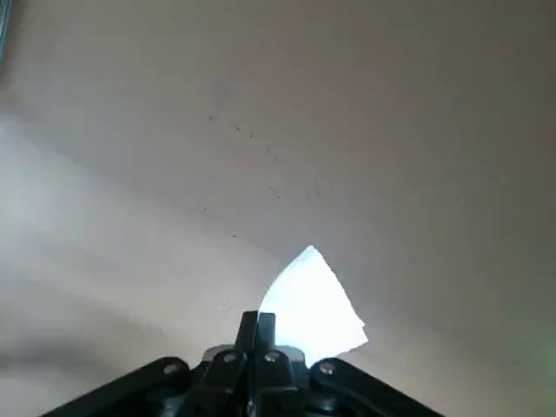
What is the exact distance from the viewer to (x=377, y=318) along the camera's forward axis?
51.3 cm

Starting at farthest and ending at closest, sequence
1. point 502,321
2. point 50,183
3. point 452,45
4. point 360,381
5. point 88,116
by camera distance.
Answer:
point 502,321
point 50,183
point 88,116
point 452,45
point 360,381

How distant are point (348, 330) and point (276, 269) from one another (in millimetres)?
309

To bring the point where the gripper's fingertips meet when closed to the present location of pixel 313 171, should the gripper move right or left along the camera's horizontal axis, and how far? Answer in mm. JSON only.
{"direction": "right", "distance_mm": 53}

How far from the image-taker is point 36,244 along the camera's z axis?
1.579ft

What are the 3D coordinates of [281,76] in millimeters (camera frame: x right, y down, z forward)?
(3, -162, 408)

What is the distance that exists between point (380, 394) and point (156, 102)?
0.419 meters

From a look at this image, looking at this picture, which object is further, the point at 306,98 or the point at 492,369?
the point at 492,369

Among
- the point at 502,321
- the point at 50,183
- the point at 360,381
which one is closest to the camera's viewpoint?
the point at 360,381

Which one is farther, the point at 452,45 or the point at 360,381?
the point at 452,45

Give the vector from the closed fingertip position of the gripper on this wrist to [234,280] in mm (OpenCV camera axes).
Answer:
(-57, 49, 341)

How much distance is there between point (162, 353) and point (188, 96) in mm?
400

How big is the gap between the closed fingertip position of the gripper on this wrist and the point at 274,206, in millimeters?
311

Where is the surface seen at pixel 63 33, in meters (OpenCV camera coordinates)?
(-0.255, -0.210, 0.396)

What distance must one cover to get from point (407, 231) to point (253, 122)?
0.259 metres

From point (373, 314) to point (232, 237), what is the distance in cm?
24.4

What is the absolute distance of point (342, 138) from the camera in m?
0.431

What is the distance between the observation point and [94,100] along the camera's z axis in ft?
1.375

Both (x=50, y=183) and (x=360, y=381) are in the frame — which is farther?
(x=50, y=183)

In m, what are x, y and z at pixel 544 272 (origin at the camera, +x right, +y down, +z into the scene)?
(0.386, 0.091, 0.485)

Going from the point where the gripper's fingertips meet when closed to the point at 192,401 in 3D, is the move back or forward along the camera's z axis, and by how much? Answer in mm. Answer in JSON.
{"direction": "back", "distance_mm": 76}

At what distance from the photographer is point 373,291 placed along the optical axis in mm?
499

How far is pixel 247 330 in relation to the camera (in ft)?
0.425

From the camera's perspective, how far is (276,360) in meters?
0.105

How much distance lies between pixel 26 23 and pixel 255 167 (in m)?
0.316

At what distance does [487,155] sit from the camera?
43.4 centimetres

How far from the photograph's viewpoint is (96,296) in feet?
1.668
